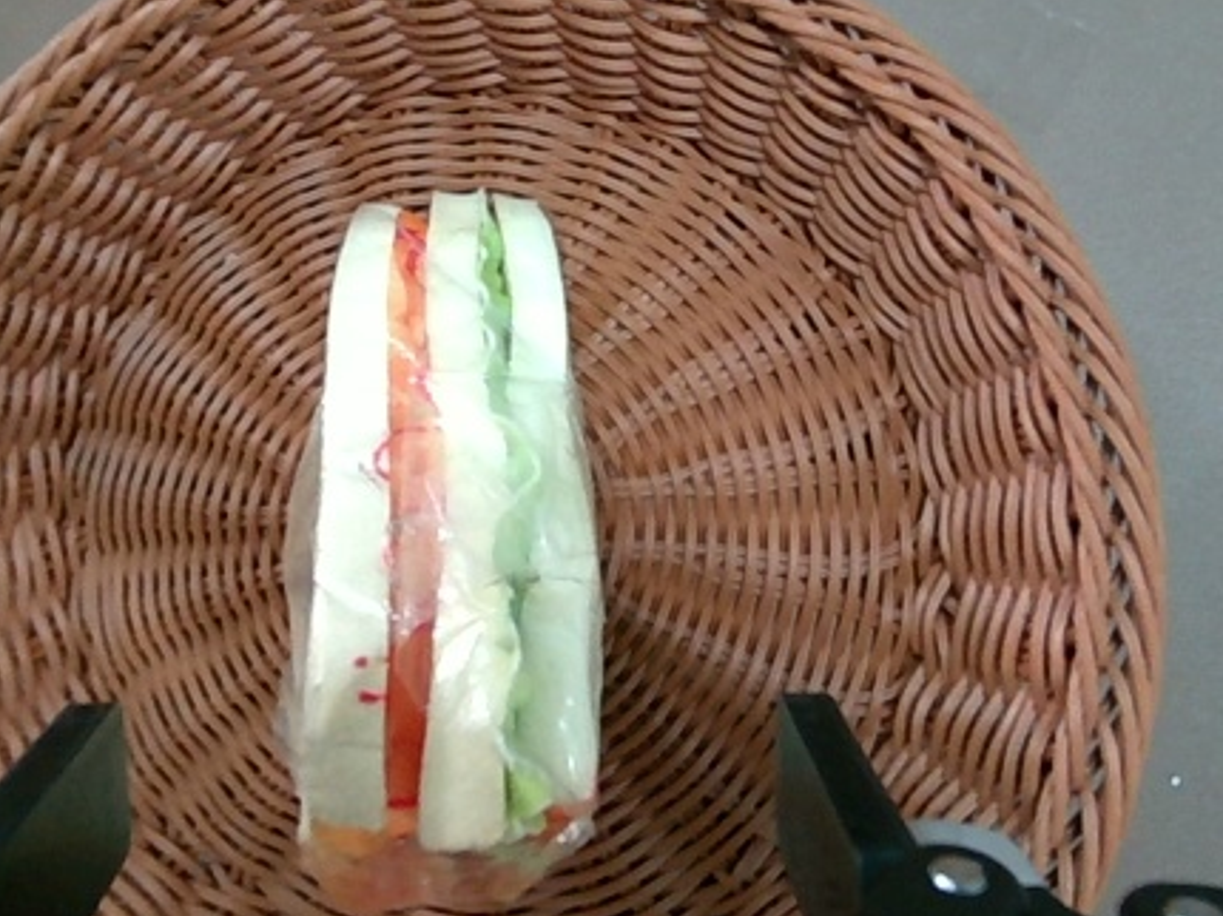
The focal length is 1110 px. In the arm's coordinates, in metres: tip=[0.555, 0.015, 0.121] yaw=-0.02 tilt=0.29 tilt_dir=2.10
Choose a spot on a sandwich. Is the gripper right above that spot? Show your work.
Sandwich: pixel (447, 550)
Where the gripper would land: (459, 647)
Error right in the picture ≈ -0.005 m
Error up in the picture ≈ 0.013 m
Picture right, in the arm's axes = (cos(yaw), sin(yaw)) = (cos(-0.02), sin(-0.02)) = (1.000, -0.020)
Picture up, in the arm's axes = (-sin(yaw), cos(yaw)) = (0.020, 1.000)
Move = error right × picture right + error up × picture up = -0.005 × (1.000, -0.020) + 0.013 × (0.020, 1.000) = (-0.005, 0.013) m
Goal = tip + move = (0.555, 0.015) + (-0.005, 0.013) = (0.550, 0.028) m
Distance to move = √((-0.005)² + 0.013²) = 0.014 m
Lined up (within 0.02 m)? 0.014 < 0.02, so yes
